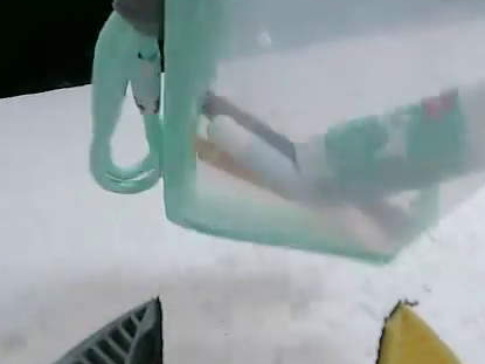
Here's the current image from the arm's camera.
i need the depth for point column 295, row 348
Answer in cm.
30.5
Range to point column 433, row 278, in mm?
350
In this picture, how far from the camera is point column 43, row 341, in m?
0.298
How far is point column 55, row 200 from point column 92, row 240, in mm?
54
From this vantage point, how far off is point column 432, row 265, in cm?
35.9
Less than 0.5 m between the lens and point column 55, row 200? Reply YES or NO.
YES
